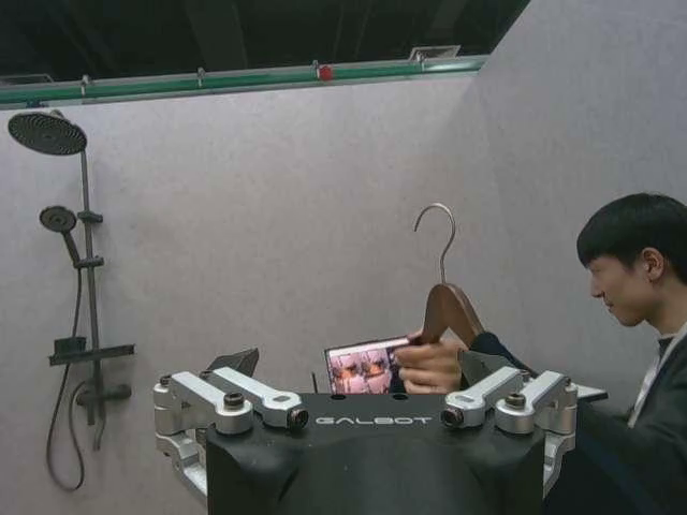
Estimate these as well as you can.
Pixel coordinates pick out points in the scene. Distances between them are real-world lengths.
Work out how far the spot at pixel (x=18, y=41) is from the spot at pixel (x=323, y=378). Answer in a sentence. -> The real-world distance between the spot at pixel (x=18, y=41) and the spot at pixel (x=323, y=378) is approximately 13.4 feet.
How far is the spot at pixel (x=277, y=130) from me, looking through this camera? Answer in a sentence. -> The distance from the camera to the spot at pixel (x=277, y=130) is 6.3 feet.
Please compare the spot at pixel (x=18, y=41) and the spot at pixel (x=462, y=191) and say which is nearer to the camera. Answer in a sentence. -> Measured from the camera, the closer of the spot at pixel (x=18, y=41) and the spot at pixel (x=462, y=191) is the spot at pixel (x=462, y=191).
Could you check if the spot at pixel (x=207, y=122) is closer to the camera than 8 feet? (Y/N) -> Y
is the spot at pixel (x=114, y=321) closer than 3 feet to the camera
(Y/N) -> N
